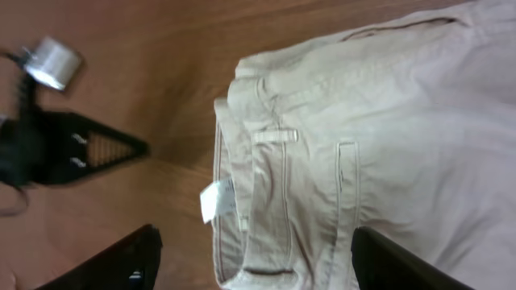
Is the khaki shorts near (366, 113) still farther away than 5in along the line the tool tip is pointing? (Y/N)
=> Y
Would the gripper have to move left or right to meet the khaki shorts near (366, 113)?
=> Relative to the end effector, the khaki shorts near (366, 113) falls on the right.
